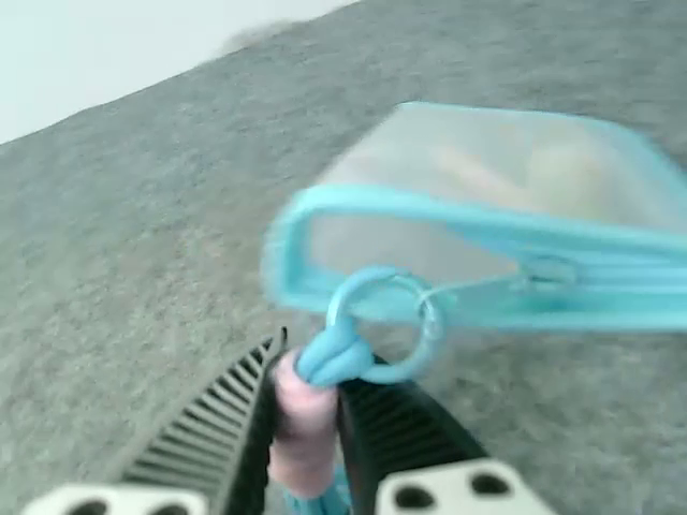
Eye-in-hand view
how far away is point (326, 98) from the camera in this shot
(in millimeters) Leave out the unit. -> 349
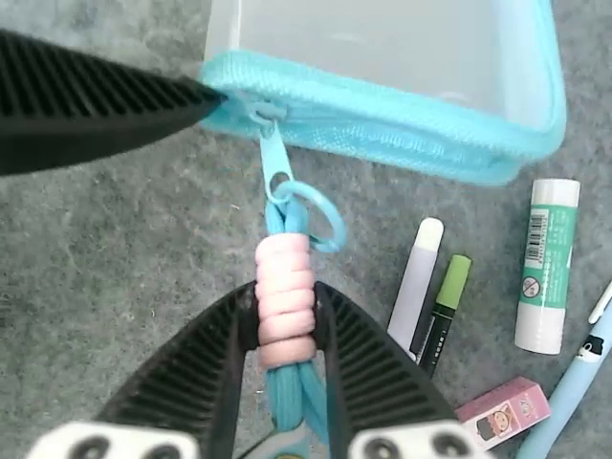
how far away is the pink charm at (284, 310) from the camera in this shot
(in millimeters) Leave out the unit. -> 118
